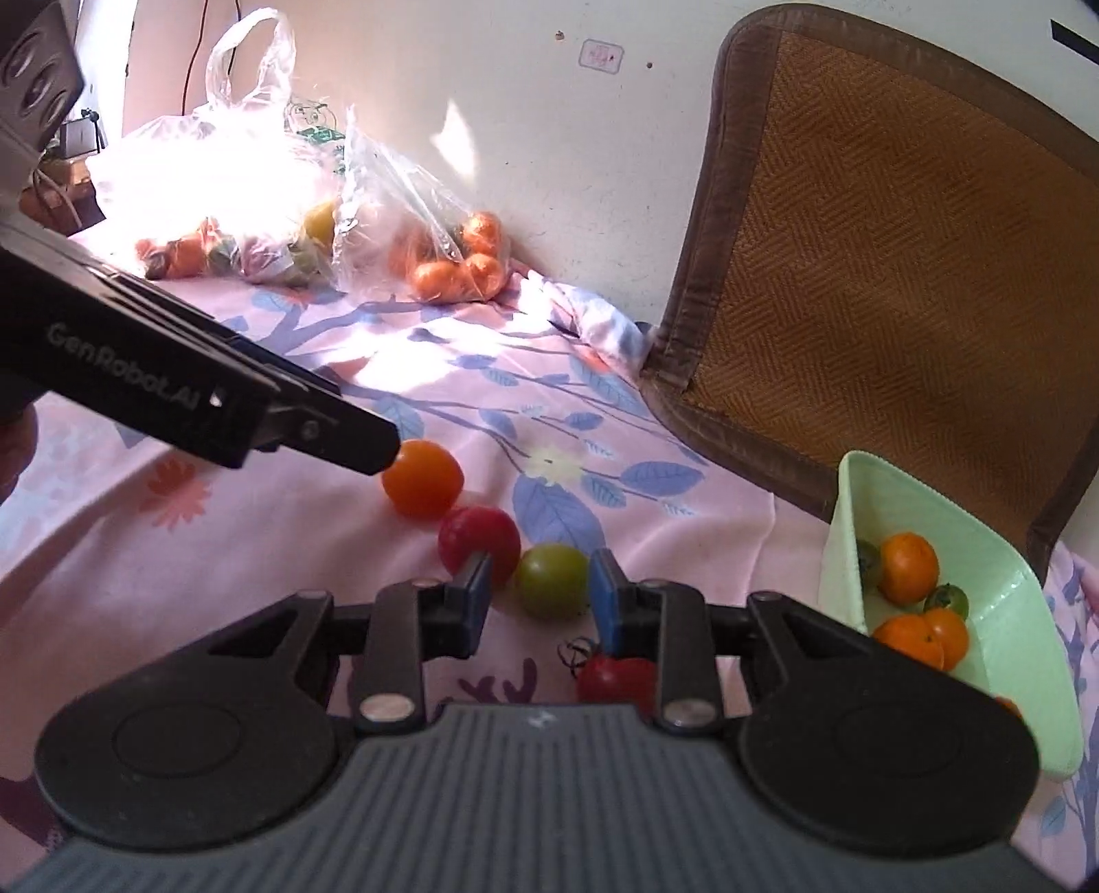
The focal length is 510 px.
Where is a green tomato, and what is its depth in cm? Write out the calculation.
Pixel: (551, 578)
Endpoints: (551, 543), (552, 619)
Apparent size = √((552 - 551)² + (619 - 543)²) = 76 px
Real size ≈ 2.6 cm
Depth = focal length × real size / apparent size = 510 × 2.6 / 76 = 17.4 cm
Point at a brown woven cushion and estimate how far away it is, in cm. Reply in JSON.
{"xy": [887, 280], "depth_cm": 26.3}
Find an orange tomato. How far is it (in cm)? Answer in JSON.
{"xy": [910, 562], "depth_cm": 20.4}
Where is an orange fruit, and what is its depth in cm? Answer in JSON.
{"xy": [948, 628], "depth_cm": 17.1}
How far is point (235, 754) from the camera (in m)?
0.042
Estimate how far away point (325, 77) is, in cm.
39.6
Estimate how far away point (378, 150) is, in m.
0.325
